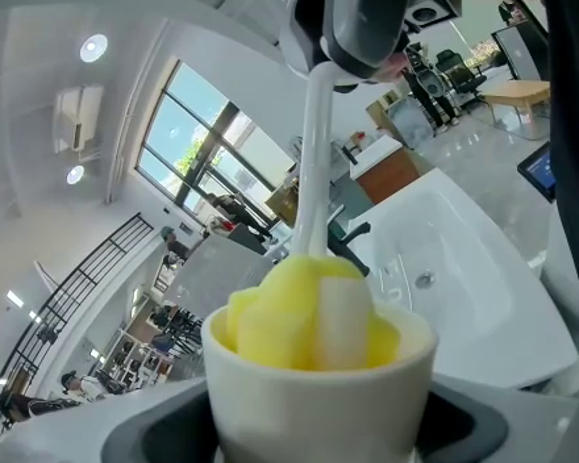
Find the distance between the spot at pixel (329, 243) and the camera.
48 cm

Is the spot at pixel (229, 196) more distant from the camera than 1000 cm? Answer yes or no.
no

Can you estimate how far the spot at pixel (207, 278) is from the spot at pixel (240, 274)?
17 cm

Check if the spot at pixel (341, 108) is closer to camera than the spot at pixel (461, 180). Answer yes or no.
no

